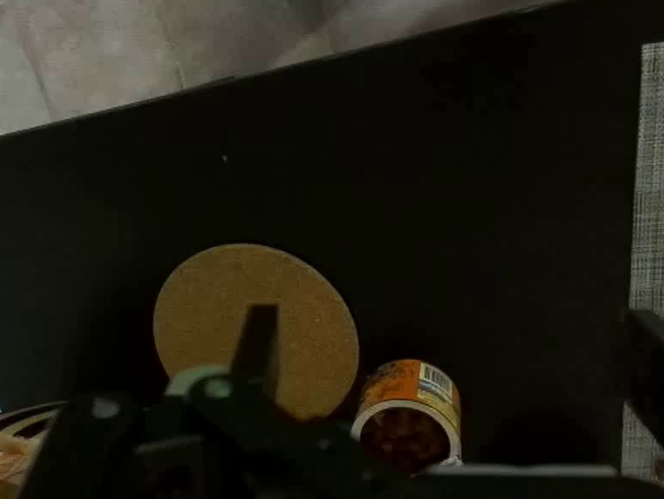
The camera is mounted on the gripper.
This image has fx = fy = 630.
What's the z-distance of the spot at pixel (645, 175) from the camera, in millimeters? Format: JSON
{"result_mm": 426}
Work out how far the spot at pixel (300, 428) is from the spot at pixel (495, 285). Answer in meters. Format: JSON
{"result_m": 0.403}
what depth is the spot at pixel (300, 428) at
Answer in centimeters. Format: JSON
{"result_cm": 9.6}
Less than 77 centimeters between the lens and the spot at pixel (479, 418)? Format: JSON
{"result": true}
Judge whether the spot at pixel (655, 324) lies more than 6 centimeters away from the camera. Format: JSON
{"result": true}
